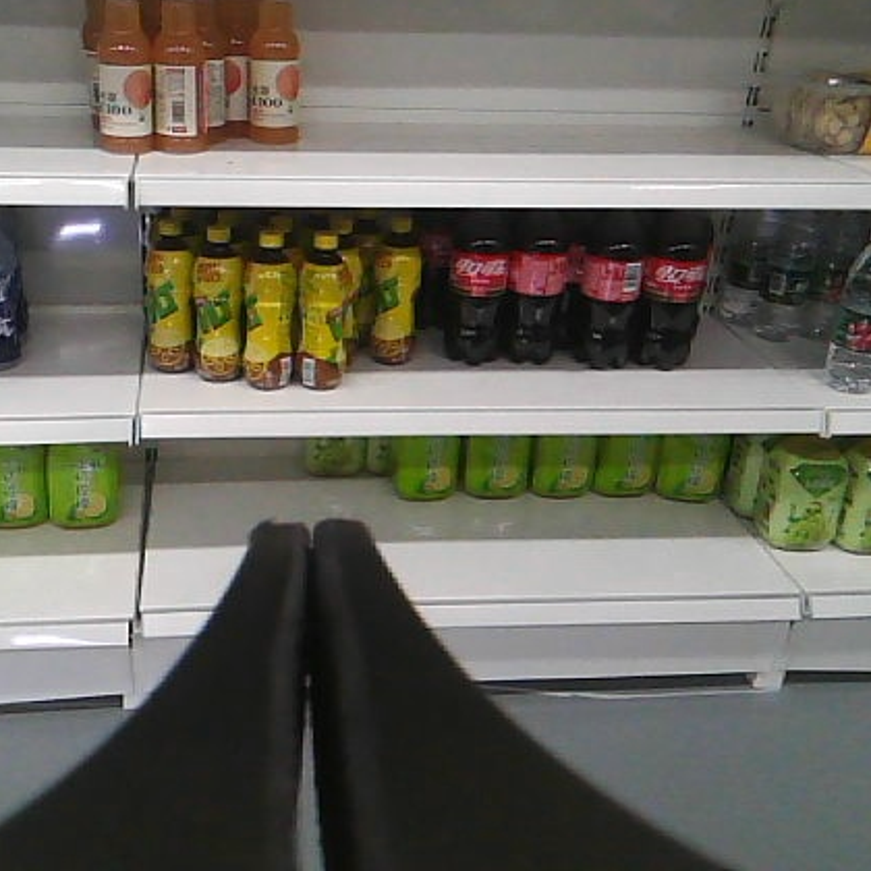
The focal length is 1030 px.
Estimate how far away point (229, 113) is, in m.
1.338
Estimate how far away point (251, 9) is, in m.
1.306
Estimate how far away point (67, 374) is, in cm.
135.9
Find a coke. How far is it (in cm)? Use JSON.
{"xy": [478, 285], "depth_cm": 137.0}
